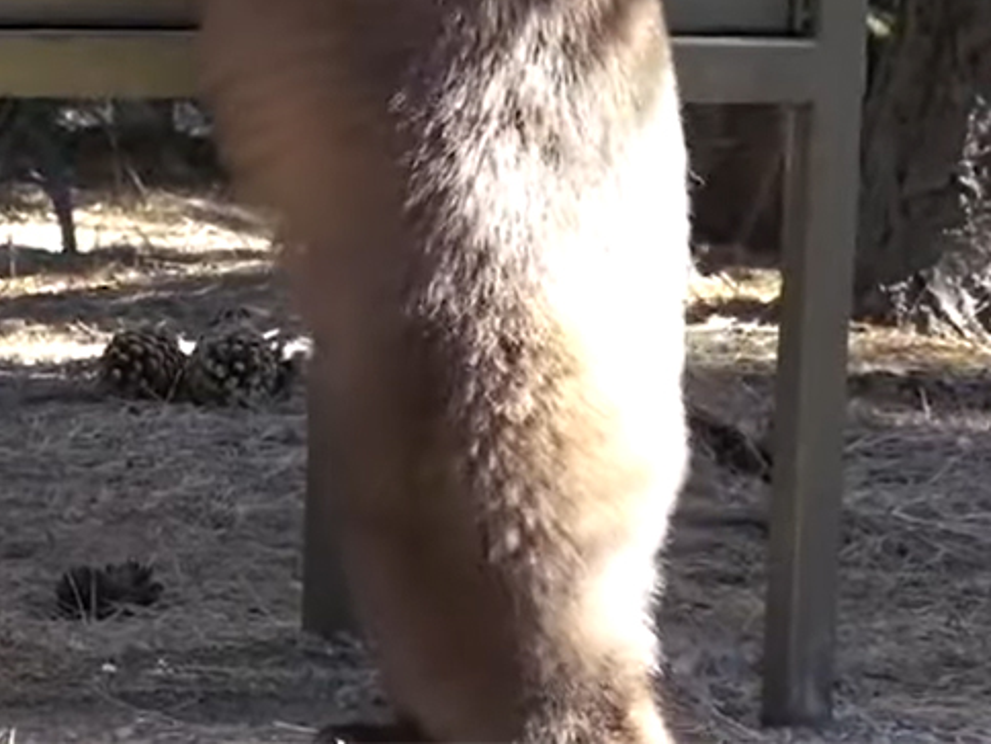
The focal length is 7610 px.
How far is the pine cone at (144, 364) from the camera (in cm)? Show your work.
Edges: (98, 364), (188, 364)
True span ~ 19.6 cm
Span in pixels = 188 - 98 = 90 px
Depth = focal length * true span / span in pixels = 7610 * 19.6 / 90 = 1657.3 cm
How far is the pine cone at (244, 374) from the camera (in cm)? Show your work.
Edges: (186, 369), (291, 369)
True span ~ 23.0 cm
Span in pixels = 291 - 186 = 105 px
Depth = focal length * true span / span in pixels = 7610 * 23.0 / 105 = 1667.0 cm
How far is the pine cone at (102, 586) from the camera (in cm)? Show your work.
Edges: (54, 596), (162, 584)
True span ~ 18.9 cm
Span in pixels = sqrt((162 - 54)**2 + (596 - 584)**2) = 109 px
Depth = focal length * true span / span in pixels = 7610 * 18.9 / 109 = 1319.5 cm
